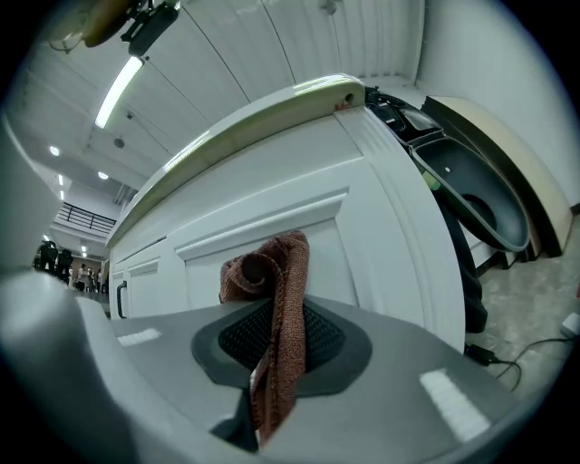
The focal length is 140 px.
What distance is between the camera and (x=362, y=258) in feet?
0.333

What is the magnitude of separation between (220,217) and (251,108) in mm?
156

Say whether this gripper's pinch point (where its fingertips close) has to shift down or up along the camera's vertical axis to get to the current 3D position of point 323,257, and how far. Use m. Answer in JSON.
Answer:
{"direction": "up", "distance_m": 0.027}

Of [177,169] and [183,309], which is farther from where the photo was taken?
[177,169]

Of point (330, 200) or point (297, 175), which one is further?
point (297, 175)

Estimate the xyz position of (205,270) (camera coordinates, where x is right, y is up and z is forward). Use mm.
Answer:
(-103, -52, 147)

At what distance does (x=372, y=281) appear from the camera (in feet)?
0.311

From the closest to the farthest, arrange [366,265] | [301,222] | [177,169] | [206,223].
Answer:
1. [366,265]
2. [301,222]
3. [206,223]
4. [177,169]

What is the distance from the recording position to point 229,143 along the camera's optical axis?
173 mm

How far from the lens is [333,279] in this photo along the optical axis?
0.106m

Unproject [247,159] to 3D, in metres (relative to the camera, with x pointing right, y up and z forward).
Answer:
(-0.058, 0.095, 0.173)

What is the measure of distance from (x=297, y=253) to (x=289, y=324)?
51mm

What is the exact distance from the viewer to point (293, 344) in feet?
0.237

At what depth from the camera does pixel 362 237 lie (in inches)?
4.13

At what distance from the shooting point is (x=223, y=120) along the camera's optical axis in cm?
16.9

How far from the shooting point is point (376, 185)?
110 millimetres

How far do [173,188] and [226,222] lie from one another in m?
0.187

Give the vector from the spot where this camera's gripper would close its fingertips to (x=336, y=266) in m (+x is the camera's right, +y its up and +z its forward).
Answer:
(0.046, 0.021, 0.001)

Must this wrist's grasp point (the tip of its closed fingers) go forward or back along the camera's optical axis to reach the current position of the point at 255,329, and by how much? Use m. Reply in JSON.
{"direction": "back", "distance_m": 0.033}

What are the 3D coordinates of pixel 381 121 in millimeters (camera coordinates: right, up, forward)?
(116, 135, 129)

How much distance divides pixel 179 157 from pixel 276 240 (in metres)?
0.232

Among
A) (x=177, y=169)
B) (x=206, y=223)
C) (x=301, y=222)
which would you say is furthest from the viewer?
(x=177, y=169)

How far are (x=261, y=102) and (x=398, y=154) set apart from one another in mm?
185

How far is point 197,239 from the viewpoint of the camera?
0.152 metres

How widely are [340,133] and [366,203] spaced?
98mm

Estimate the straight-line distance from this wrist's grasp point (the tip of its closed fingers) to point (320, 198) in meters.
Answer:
0.087

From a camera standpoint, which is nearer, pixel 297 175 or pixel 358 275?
pixel 358 275
